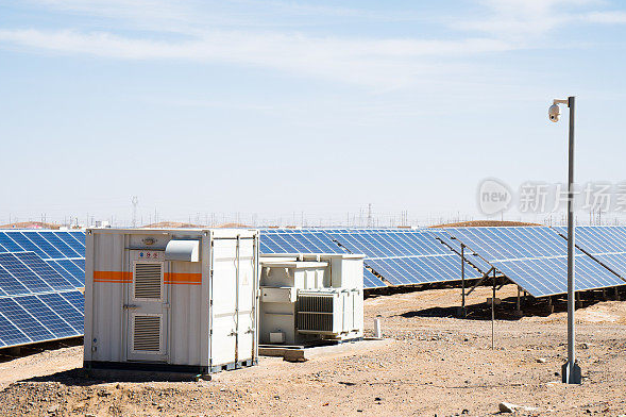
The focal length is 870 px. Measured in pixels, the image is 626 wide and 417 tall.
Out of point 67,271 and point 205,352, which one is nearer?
point 205,352

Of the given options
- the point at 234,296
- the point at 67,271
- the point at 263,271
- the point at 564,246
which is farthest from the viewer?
the point at 564,246

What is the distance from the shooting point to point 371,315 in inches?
1243

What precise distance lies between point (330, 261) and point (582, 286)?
15214mm

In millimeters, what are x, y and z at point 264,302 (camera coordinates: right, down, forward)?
(-1123, 2159, 19913)

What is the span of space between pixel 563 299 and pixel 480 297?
12.2 feet

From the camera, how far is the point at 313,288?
67.4 ft

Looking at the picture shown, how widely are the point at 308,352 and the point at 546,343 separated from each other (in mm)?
6751

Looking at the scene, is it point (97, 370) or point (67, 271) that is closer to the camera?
point (97, 370)

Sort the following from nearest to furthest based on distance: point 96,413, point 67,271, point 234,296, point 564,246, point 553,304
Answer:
1. point 96,413
2. point 234,296
3. point 67,271
4. point 553,304
5. point 564,246

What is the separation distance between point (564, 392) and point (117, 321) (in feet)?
27.3

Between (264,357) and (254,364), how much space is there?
1.23 m

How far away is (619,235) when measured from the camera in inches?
1843

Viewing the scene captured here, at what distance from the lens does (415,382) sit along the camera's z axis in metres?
16.8

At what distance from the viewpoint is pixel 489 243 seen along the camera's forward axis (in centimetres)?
3582

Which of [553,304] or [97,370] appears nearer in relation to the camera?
[97,370]

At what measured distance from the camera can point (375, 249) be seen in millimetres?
41747

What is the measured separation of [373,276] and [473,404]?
86.8 ft

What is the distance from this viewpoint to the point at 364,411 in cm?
1431

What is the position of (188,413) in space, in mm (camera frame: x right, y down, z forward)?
(-2026, 3332, 14120)

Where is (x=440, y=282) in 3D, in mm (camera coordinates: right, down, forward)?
(5889, 3414, 40310)

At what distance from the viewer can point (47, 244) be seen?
3183cm

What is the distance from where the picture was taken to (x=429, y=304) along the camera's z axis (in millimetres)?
35472
